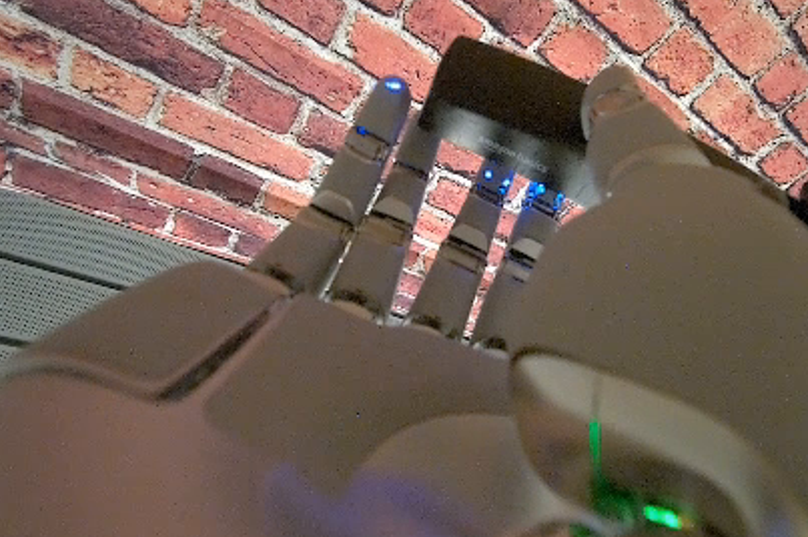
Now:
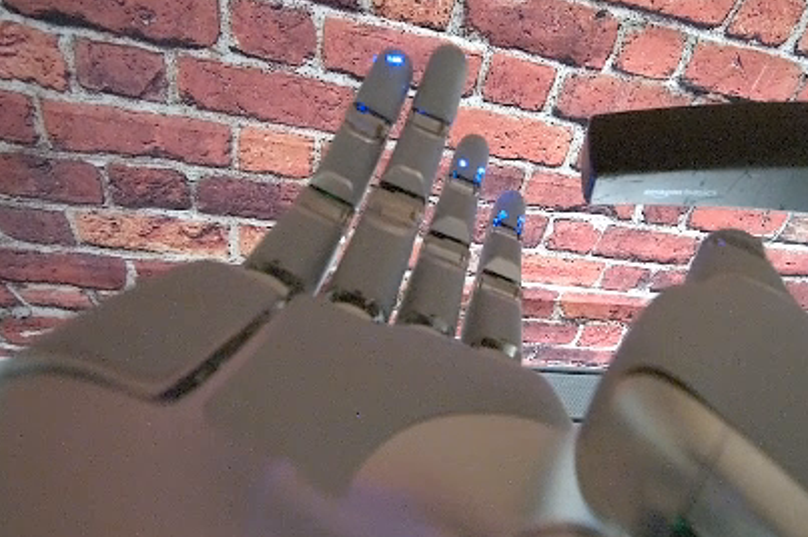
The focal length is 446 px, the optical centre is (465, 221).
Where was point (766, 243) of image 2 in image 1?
hidden
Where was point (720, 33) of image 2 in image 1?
[638, 62]
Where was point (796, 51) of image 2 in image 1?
[692, 107]
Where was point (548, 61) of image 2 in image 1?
[478, 16]
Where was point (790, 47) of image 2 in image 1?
[688, 101]
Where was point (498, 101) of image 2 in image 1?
[418, 35]
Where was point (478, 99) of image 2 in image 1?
[397, 23]
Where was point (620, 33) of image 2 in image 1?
[553, 20]
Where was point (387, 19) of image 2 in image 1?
out of view
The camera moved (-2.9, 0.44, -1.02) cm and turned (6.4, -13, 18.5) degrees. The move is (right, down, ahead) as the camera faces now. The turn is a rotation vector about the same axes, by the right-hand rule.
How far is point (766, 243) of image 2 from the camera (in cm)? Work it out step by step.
Same point in image 1: hidden, so can't triangulate
Estimated depth ≈ 78.9 cm
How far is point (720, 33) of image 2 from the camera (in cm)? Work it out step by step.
Same point in image 1: (638, 62)
Lens distortion: small, but non-square pixels can throw off triangulation
Estimated depth ≈ 55.7 cm
